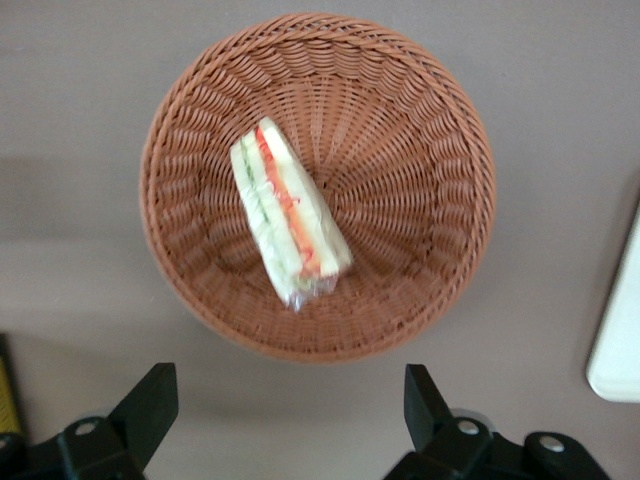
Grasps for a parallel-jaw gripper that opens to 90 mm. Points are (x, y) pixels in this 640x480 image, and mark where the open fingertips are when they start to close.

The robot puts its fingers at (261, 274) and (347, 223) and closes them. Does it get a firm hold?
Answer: Yes

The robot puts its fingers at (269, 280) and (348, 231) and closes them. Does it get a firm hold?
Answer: Yes

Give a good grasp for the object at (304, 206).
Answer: [[250, 257], [339, 211]]

